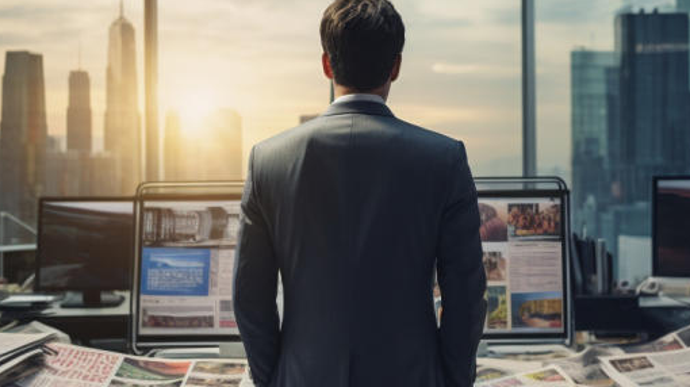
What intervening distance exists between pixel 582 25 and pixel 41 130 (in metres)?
3.76

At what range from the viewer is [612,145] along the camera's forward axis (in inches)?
172

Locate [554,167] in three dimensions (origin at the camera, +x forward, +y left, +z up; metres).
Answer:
(4.37, -1.44, 0.18)

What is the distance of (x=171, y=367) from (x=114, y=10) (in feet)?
11.3

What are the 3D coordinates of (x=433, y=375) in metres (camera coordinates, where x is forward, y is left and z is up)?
(1.07, -0.15, -0.31)

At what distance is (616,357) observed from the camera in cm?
168

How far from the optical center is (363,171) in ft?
3.39

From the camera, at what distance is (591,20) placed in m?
4.37

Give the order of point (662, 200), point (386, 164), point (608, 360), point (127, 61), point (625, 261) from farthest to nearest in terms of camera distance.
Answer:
point (127, 61), point (625, 261), point (662, 200), point (608, 360), point (386, 164)

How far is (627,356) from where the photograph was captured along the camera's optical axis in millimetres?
1685

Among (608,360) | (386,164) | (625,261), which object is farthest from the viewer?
(625,261)

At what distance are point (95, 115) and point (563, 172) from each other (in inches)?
127

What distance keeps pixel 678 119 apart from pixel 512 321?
3.35 meters

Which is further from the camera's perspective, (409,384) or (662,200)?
(662,200)

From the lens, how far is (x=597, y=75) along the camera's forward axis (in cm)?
437

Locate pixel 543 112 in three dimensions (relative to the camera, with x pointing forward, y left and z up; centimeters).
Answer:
(433, -136, 55)

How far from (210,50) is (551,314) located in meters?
3.34

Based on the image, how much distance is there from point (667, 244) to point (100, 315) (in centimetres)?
206

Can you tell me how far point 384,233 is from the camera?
103 centimetres

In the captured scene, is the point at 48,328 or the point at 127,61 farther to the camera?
the point at 127,61

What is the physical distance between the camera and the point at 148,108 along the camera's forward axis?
4.34m

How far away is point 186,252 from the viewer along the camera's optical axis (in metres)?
1.71

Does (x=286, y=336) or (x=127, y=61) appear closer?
(x=286, y=336)
